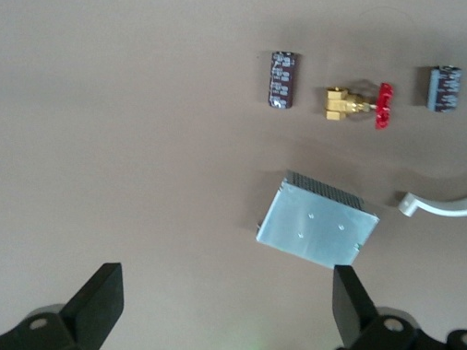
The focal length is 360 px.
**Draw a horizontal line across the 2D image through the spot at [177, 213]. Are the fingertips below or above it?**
below

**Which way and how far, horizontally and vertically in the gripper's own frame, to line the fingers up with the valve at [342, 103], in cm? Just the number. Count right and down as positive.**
11.5, -9.3

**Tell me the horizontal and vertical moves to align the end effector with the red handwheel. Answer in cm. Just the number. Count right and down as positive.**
15.5, -10.4

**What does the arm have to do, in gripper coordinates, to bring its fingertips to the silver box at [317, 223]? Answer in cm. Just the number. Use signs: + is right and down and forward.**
9.6, 5.8, 29.0

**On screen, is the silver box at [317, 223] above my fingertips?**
yes

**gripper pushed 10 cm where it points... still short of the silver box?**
yes

